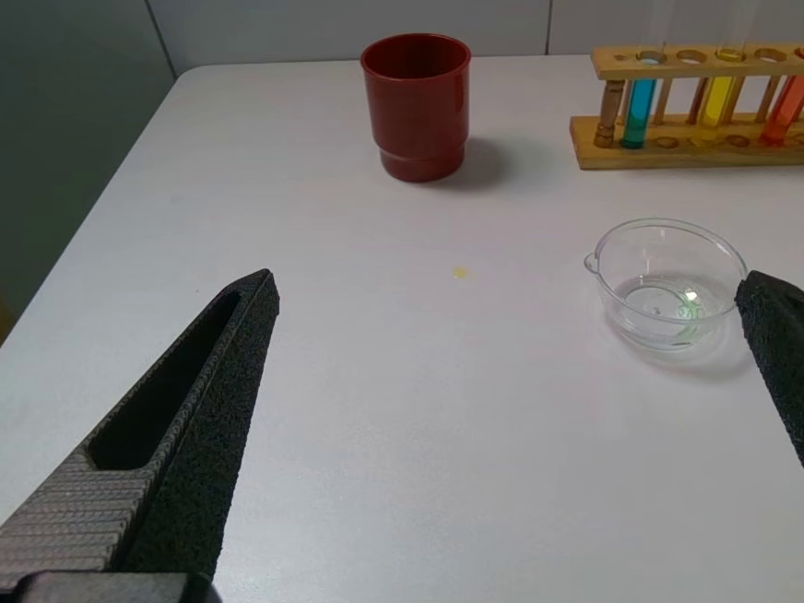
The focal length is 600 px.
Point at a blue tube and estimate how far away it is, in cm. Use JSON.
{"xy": [644, 86], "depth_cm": 43.7}
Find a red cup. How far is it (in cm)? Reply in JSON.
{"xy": [418, 136], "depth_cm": 44.8}
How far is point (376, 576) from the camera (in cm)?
27.3
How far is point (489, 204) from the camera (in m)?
0.455
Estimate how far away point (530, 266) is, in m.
0.408
